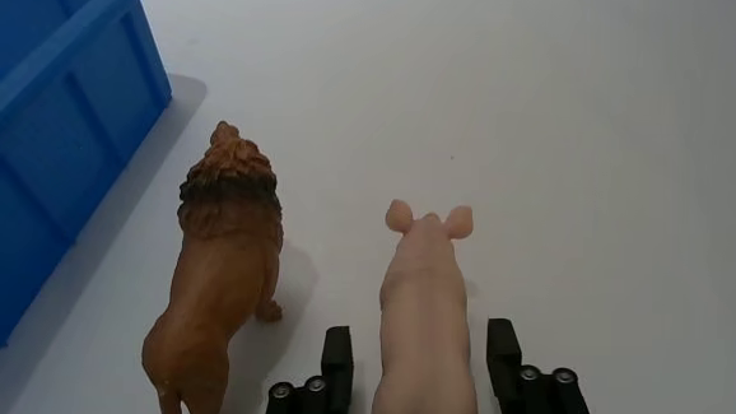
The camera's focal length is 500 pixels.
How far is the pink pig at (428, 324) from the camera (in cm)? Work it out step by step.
Physical size ≈ 2.7 cm
Endpoints: (381, 324), (467, 324)
Apparent size = 467 − 381 = 86 px
Depth = focal length × physical size / apparent size = 500 × 2.7 / 86 = 15.7 cm
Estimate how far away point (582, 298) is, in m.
0.207
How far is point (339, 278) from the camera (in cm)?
20.9
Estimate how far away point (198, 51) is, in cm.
31.0
